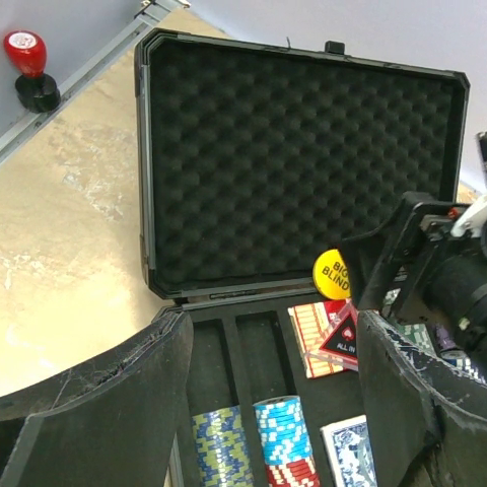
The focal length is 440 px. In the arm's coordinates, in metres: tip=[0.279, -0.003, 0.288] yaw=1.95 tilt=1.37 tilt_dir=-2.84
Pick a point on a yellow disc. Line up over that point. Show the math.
Yellow disc: pixel (329, 268)
Where the gripper would land: (163, 426)
Offset right in the image ≈ 0.130 m
Offset up in the image ≈ 0.146 m
Image right, in the arm's axes = (cos(yaw), sin(yaw)) = (cos(1.95), sin(1.95)) = (-0.370, 0.929)
Image up, in the arm's axes = (-sin(yaw), cos(yaw)) = (-0.929, -0.370)
Move = offset right · image right + offset up · image up = 0.130 · (-0.370, 0.929) + 0.146 · (-0.929, -0.370) = (-0.184, 0.067) m
Target = tip + move = (0.279, -0.003) + (-0.184, 0.067) = (0.095, 0.064) m
Distance to move = √((-0.184)² + 0.067²) = 0.196 m
Lined up before moving (within 0.02 m)? 0.196 ≥ 0.02, so no
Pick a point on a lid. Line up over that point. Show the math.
Lid: pixel (293, 136)
Where the gripper would land: (163, 426)
Offset right in the image ≈ 0.065 m
Offset up in the image ≈ 0.240 m
Image right, in the arm's axes = (cos(yaw), sin(yaw)) = (cos(1.95), sin(1.95)) = (-0.370, 0.929)
Image up, in the arm's axes = (-sin(yaw), cos(yaw)) = (-0.929, -0.370)
Move = offset right · image right + offset up · image up = 0.065 · (-0.370, 0.929) + 0.240 · (-0.929, -0.370) = (-0.247, -0.028) m
Target = tip + move = (0.279, -0.003) + (-0.247, -0.028) = (0.032, -0.031) m
Distance to move = √((-0.247)² + (-0.028)²) = 0.249 m
Lined up before moving (within 0.02 m)? 0.249 ≥ 0.02, so no
